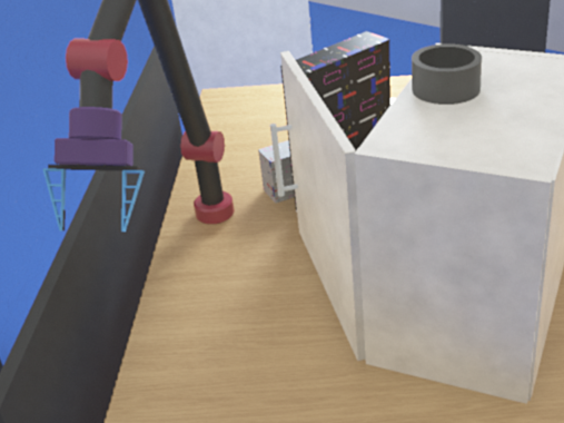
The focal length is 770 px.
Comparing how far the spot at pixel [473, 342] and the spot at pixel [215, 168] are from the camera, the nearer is the spot at pixel [473, 342].
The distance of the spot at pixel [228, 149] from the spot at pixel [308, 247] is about 44.3 centimeters.
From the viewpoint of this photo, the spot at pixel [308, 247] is 133.9 centimeters away.
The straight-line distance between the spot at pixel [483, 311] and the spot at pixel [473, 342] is 5.9 centimeters.
